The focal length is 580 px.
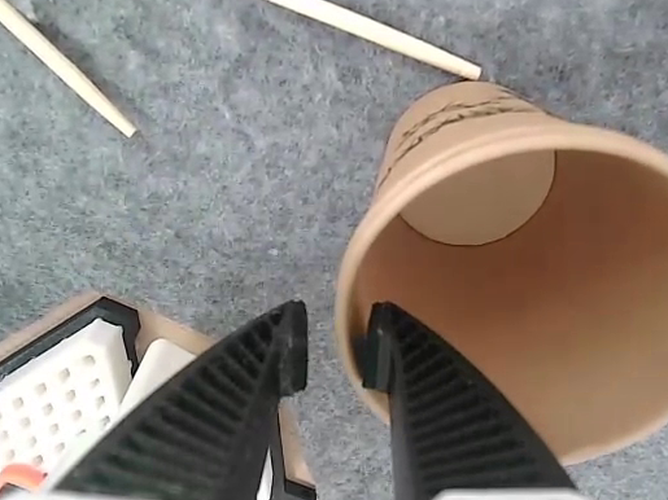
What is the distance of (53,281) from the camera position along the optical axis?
0.212m

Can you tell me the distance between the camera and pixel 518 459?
0.286ft

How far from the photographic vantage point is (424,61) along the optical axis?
0.176 meters

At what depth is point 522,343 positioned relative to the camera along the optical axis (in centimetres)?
16.0

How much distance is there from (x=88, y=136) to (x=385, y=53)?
98 millimetres

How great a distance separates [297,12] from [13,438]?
0.611 ft

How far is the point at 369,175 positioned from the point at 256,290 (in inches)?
2.34

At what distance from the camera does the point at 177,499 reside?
81mm

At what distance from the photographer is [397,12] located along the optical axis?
0.566ft

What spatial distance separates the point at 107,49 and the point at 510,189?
0.132 m

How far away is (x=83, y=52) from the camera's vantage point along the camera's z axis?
0.178m

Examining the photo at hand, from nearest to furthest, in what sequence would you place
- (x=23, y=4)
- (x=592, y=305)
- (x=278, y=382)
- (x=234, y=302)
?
1. (x=278, y=382)
2. (x=592, y=305)
3. (x=23, y=4)
4. (x=234, y=302)

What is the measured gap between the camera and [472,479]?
0.084m

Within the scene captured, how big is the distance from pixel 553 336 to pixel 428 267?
4.6 centimetres

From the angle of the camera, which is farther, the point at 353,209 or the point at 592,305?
the point at 353,209

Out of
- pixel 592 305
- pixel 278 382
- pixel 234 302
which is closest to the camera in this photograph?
pixel 278 382

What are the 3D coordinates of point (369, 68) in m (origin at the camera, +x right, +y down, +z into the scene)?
(0.011, -0.057, 0.179)

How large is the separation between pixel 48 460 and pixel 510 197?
7.77 inches

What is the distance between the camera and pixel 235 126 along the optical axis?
187 mm

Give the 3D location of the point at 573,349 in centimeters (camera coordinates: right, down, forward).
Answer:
(6.1, 2.5, 14.9)

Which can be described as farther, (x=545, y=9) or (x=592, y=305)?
(x=545, y=9)

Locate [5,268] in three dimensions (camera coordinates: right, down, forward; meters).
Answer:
(-0.115, 0.006, 0.210)

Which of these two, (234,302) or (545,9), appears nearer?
(545,9)
